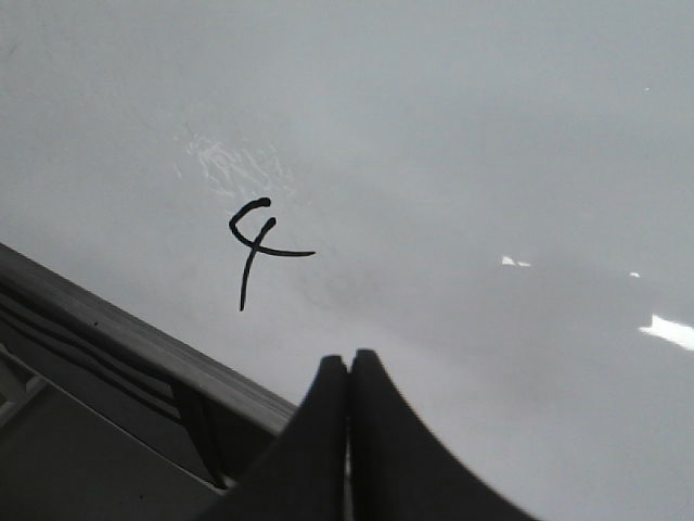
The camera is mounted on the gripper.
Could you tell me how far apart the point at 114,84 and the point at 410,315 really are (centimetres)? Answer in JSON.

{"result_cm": 22.7}

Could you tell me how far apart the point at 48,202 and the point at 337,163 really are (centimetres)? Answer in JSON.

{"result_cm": 20.6}

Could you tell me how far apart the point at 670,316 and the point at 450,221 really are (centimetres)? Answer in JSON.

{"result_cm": 10.0}

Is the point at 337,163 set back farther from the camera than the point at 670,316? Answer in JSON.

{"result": true}

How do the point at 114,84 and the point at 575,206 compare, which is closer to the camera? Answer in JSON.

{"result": "point at 575,206"}

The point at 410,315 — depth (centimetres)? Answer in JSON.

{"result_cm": 26.5}

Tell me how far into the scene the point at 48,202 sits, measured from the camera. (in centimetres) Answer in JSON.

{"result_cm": 35.0}

